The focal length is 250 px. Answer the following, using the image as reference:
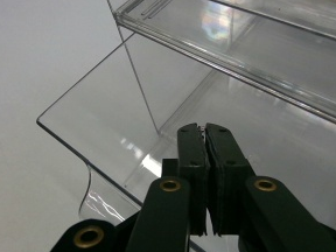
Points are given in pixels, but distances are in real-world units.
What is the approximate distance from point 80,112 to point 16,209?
95mm

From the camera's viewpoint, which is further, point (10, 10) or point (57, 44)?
point (10, 10)

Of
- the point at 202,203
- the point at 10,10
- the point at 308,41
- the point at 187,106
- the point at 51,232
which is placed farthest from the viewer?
the point at 10,10

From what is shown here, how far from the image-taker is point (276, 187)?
0.07 meters

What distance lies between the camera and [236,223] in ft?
0.25

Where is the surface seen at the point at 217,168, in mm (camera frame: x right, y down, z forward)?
(15, 13, 77)

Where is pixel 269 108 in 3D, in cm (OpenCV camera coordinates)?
(8.6, -1.5, 21.3)

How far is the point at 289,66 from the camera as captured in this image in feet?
0.77

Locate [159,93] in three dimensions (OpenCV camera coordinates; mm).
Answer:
(-8, -30, 239)

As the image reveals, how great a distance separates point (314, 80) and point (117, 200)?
0.649ft

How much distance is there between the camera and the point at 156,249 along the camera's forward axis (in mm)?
50

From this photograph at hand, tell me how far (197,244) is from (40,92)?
21.2 cm

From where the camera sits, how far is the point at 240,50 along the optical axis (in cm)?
25.4

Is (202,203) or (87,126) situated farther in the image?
(87,126)

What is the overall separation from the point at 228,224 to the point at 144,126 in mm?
154

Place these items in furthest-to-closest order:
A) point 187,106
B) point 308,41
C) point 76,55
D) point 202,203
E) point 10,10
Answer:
1. point 10,10
2. point 76,55
3. point 308,41
4. point 187,106
5. point 202,203

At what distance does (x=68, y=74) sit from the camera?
274 mm

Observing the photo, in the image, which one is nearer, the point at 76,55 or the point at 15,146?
the point at 15,146

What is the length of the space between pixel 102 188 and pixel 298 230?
168 millimetres

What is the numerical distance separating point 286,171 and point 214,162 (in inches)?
4.96

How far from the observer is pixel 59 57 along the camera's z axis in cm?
29.1

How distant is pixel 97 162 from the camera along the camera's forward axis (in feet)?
0.69

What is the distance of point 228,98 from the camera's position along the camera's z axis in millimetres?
225
